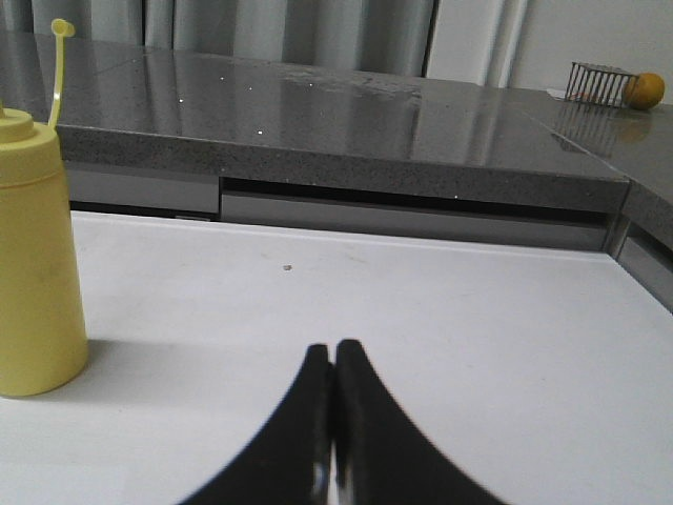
1. distance from camera to point (286, 147)?
54.9 cm
2. Depth of point (611, 467) from the viewer?
33.2 cm
3. How far is point (60, 427) away from point (286, 147)?
33.6 cm
